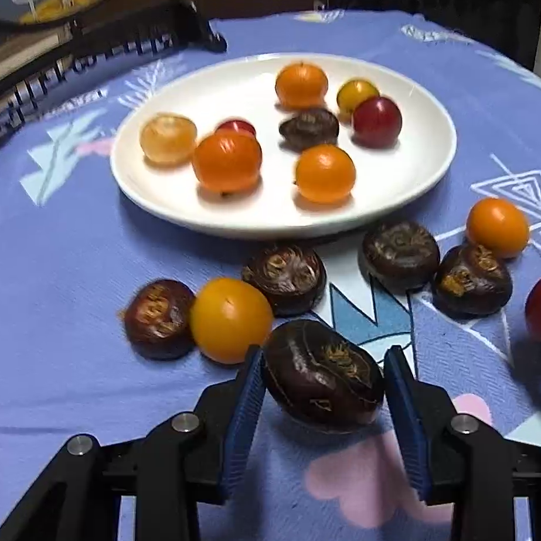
With a dark bar growing down from the image's top, would the dark purple fruit at (x=288, y=274) stay uncovered longer than the dark purple-brown fruit at (x=323, y=379)?
A. no B. yes
Answer: A
Suppose the image is mirrored top-to-bottom; is the dark purple fruit at (x=288, y=274) then positioned higher in it than the dark purple-brown fruit at (x=323, y=379)?
A. yes B. no
Answer: B
